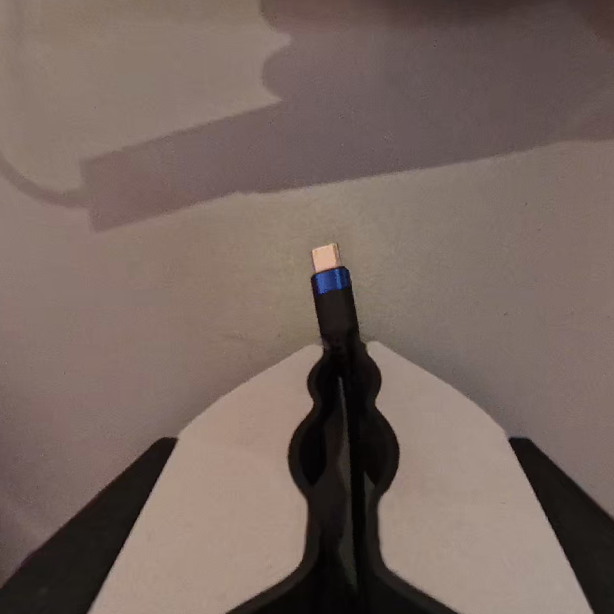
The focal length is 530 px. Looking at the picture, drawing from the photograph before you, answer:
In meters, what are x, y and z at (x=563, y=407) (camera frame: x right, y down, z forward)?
(0.069, 0.027, 0.134)

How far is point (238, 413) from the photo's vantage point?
100mm

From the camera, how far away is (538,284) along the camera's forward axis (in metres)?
0.145

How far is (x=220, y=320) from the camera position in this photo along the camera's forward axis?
152 mm

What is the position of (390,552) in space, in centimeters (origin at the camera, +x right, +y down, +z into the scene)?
(1.2, 3.4, 6.8)

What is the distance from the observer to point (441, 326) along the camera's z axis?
0.145 metres

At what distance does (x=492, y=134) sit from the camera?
16.0cm

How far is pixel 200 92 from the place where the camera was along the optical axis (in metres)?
0.175

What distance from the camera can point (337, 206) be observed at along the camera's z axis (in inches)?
6.24

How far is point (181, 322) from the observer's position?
0.153 metres

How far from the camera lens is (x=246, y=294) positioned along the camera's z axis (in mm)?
154

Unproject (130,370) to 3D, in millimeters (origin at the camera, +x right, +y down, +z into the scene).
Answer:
(-48, 19, 151)
